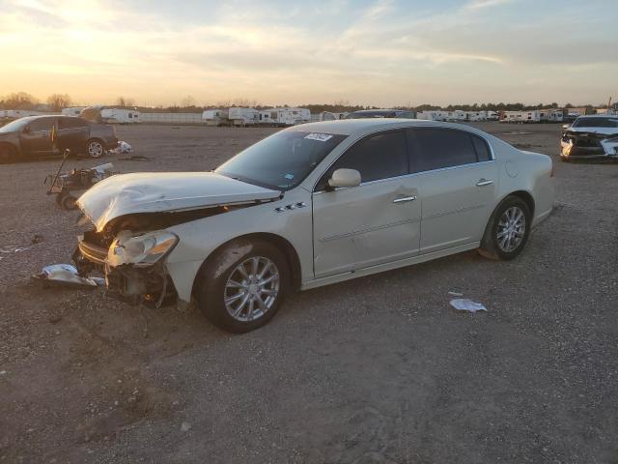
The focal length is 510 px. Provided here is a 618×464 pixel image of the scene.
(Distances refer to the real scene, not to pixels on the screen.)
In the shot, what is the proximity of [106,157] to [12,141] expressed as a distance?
3066 millimetres

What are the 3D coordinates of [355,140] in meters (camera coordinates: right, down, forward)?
(0.43, -0.84, 4.71)

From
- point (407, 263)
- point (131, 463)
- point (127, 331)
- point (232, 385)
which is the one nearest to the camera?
point (131, 463)

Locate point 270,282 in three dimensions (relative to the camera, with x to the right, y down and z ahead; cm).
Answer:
(-31, 42, 422)

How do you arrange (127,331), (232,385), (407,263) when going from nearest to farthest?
(232,385)
(127,331)
(407,263)

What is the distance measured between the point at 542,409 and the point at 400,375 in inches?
35.2

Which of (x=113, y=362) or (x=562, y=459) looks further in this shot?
(x=113, y=362)

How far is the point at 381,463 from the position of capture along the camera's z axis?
8.70ft

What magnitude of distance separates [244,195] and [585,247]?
4.75 metres

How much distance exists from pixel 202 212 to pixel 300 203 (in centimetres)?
82

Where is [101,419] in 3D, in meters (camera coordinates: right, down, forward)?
(-1.24, 1.12, 3.06)

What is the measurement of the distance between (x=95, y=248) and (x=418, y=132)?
10.6 ft

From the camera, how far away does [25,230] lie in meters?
7.47

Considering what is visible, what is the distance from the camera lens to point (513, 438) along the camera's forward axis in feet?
9.39

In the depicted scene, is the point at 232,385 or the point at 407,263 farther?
the point at 407,263

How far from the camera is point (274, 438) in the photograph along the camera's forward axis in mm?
2867

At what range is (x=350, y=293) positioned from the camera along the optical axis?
16.4 feet

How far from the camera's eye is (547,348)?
3914mm

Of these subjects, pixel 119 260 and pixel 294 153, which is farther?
pixel 294 153

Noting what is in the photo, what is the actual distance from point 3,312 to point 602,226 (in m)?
7.77

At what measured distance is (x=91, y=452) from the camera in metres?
2.76

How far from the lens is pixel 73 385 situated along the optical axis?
3.41 m

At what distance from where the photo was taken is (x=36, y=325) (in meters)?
4.23
